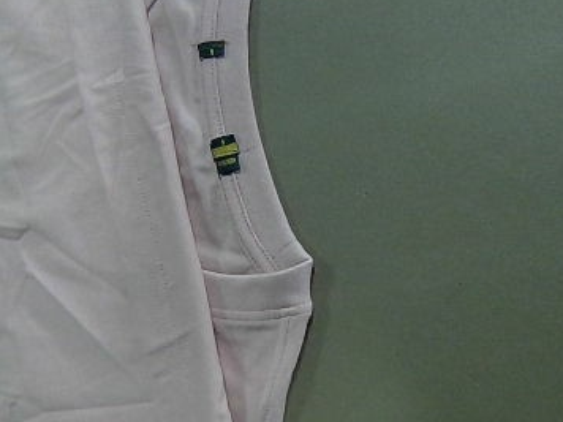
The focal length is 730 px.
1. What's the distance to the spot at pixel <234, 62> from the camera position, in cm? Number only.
34.6
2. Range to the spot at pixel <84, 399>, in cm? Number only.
34.6
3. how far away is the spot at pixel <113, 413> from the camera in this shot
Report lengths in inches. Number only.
13.4
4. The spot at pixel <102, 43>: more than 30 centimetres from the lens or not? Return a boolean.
true
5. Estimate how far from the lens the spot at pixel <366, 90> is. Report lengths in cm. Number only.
32.4
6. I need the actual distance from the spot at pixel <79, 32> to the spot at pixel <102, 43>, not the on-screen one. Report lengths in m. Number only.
0.015
